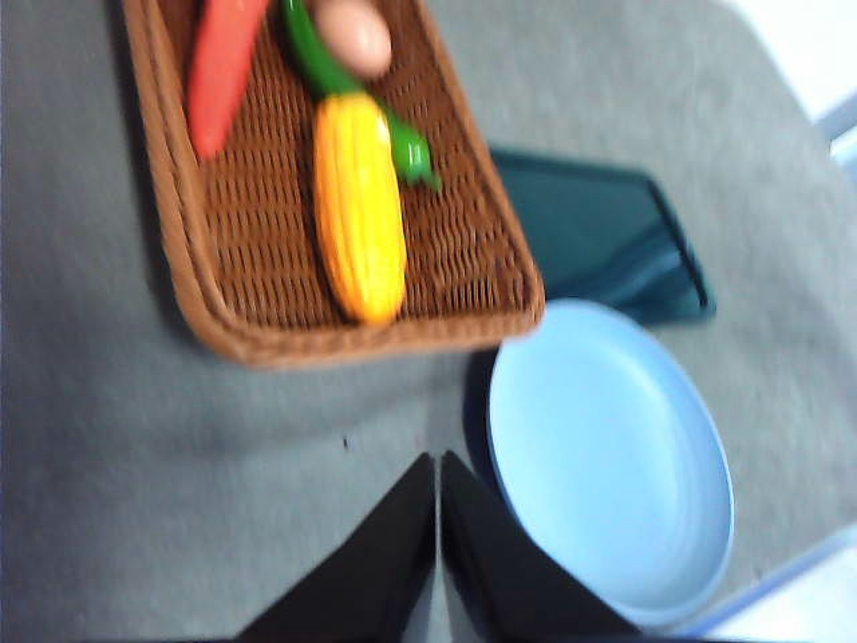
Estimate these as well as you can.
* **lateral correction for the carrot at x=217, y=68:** left 0.120m
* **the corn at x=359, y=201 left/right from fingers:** left 0.042m
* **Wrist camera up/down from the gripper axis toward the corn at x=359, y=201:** up
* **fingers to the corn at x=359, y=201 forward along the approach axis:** 0.214m
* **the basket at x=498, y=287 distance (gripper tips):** 0.241m
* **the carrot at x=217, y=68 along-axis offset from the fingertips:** 0.251m
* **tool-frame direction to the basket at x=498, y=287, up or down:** down
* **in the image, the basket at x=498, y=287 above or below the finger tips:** above
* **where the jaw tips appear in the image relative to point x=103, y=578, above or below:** above
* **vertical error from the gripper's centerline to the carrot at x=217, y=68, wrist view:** up 0.084m
